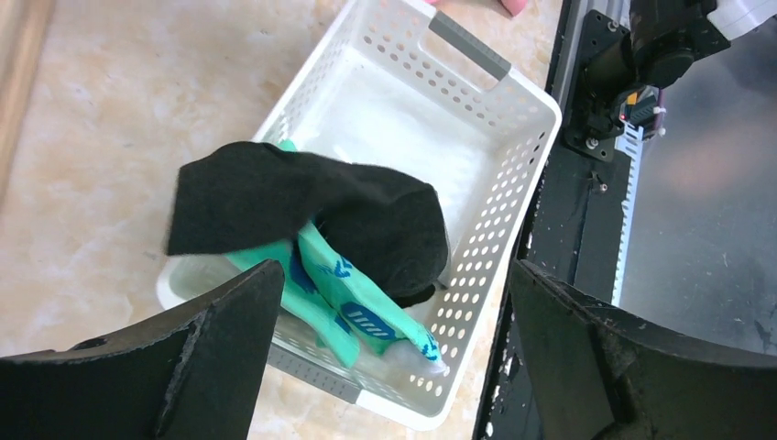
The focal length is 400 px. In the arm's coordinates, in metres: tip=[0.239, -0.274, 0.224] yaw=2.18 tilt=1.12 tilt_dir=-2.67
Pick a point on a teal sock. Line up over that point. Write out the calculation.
Teal sock: at (357, 307)
Where the gripper would land: (348, 288)
Error right in the image ≈ 0.009 m
Error up in the image ≈ -0.011 m
Image right, in the arm's axes = (cos(yaw), sin(yaw)) = (cos(2.18), sin(2.18)) = (-0.572, 0.820)
Image up, in the arm's axes = (-sin(yaw), cos(yaw)) = (-0.820, -0.572)
Move = error right × image right + error up × image up = 0.009 × (-0.572, 0.820) + (-0.011) × (-0.820, -0.572) = (0.004, 0.014) m
Target = tip + move = (0.239, -0.274) + (0.004, 0.014) = (0.243, -0.260) m
Distance to move = √(0.004² + 0.014²) = 0.015 m
Lined up to begin with (within 0.02 m)? 0.015 < 0.02, so yes
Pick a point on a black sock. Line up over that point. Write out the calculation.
Black sock: at (311, 206)
Where the gripper would land: (348, 288)
Error right in the image ≈ -0.026 m
Error up in the image ≈ 0.048 m
Image right, in the arm's axes = (cos(yaw), sin(yaw)) = (cos(2.18), sin(2.18)) = (-0.572, 0.820)
Image up, in the arm's axes = (-sin(yaw), cos(yaw)) = (-0.820, -0.572)
Move = error right × image right + error up × image up = -0.026 × (-0.572, 0.820) + 0.048 × (-0.820, -0.572) = (-0.024, -0.049) m
Target = tip + move = (0.239, -0.274) + (-0.024, -0.049) = (0.215, -0.323) m
Distance to move = √((-0.024)² + (-0.049)²) = 0.055 m
Lined up to begin with (within 0.02 m)? 0.055 ≥ 0.02, so no
